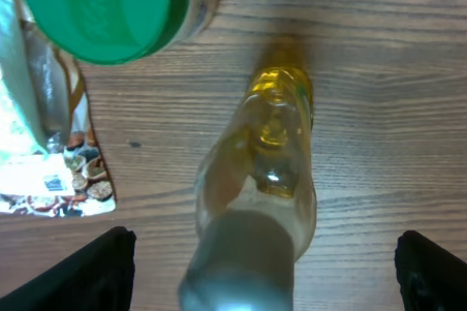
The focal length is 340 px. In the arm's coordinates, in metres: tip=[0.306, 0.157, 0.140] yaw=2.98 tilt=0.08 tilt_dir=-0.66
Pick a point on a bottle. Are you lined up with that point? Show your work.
Bottle: at (256, 203)
Where the gripper would land: (272, 246)
Gap right in the picture ~ -0.006 m
Gap up in the picture ~ 0.007 m
Picture right, in the arm's axes = (cos(yaw), sin(yaw)) = (cos(2.98), sin(2.98)) = (-0.987, 0.161)
Picture up, in the arm's axes = (-sin(yaw), cos(yaw)) = (-0.161, -0.987)
Move = gap right * picture right + gap up * picture up = -0.006 * (-0.987, 0.161) + 0.007 * (-0.161, -0.987) = (0.005, -0.008) m
New position = tip + move = (0.306, 0.157) + (0.005, -0.008) = (0.311, 0.149) m
Length of the move = sqrt(0.005**2 + (-0.008)**2) = 0.009 m
Lined up (within 0.02 m)? 0.009 < 0.02, so yes
